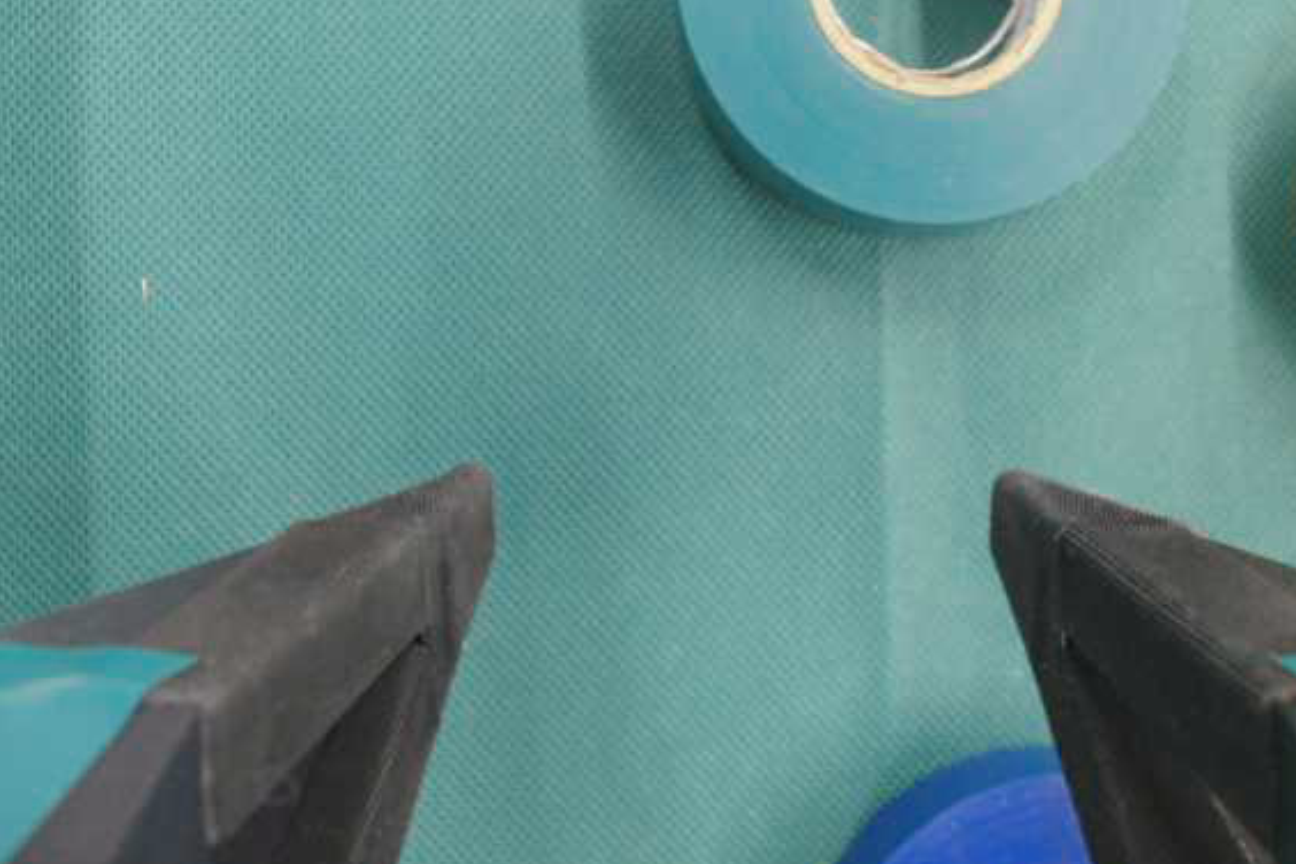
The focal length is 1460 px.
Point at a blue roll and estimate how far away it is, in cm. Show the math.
Position in the image: (872, 141)
Endpoints: (697, 67), (1170, 67)
Apparent size = 1170 - 697 = 473 px
Real size ~ 6.8 cm
Depth = focal length * real size / apparent size = 1460 * 6.8 / 473 = 21.0 cm
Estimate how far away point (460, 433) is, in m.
0.22
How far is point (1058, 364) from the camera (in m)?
0.23
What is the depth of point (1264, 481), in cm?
22.7
